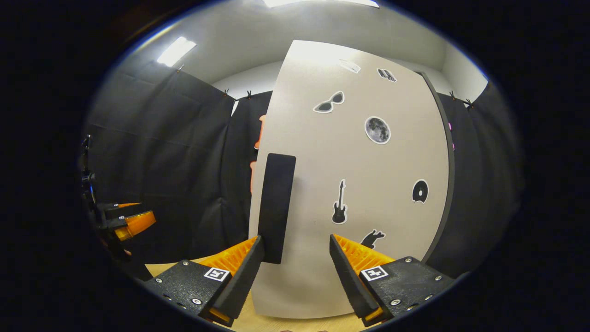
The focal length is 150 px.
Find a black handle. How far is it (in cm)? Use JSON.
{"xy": [275, 207], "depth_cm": 14.9}
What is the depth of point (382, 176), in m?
0.181
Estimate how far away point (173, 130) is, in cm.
73.8
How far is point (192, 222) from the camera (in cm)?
72.2
